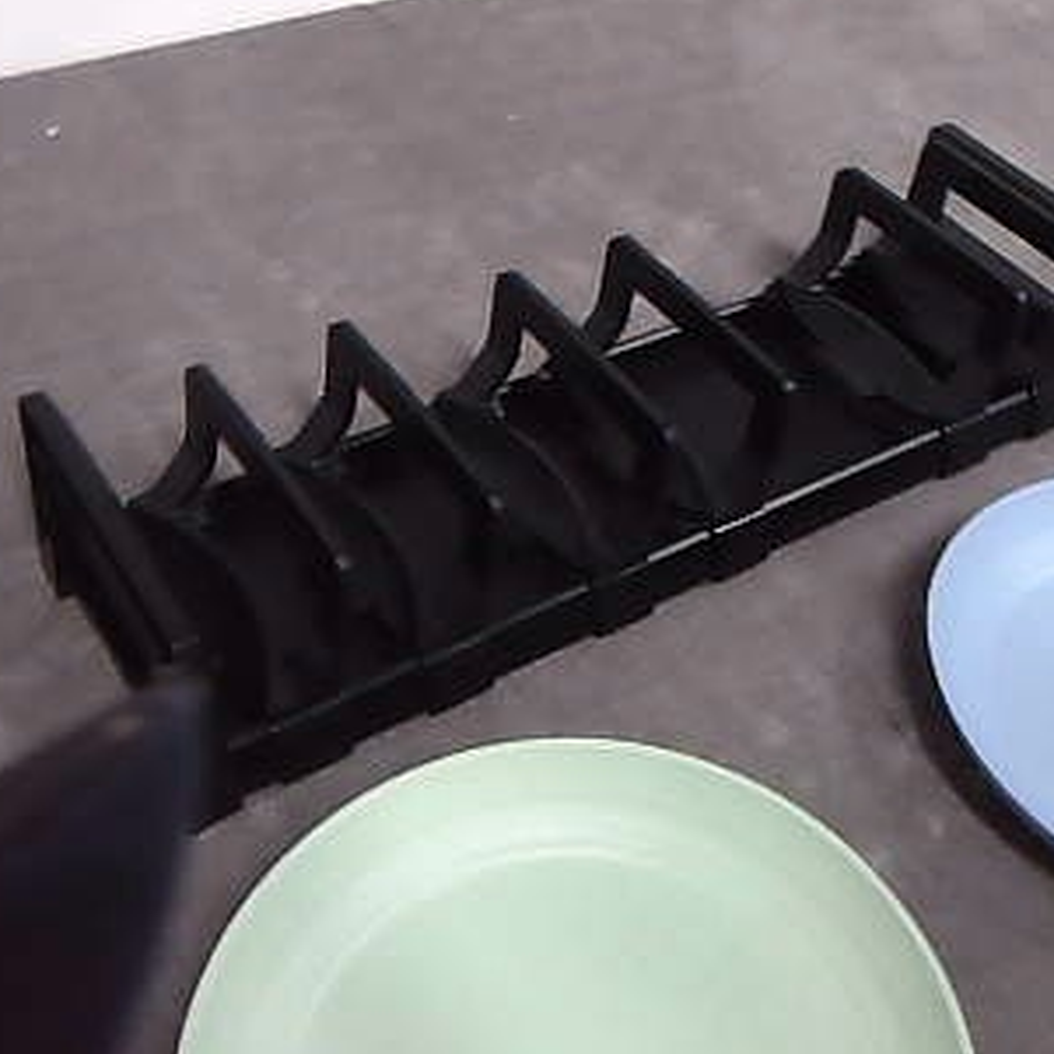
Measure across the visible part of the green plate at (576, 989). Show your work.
True size ≈ 19.3 cm
Opposite edges: (201, 987), (947, 987)
Size in the image = 947 - 201 = 746 px
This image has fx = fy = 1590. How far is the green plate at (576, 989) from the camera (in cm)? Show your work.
Depth = focal length · true size / size in the image = 1590 · 19.3 / 746 = 41.1 cm
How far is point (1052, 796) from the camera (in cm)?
50.1
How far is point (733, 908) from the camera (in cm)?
45.3
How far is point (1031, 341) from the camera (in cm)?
63.1
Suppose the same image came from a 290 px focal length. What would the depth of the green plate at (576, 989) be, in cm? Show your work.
Depth = focal length · true size / size in the image = 290 · 19.3 / 746 = 7.5 cm
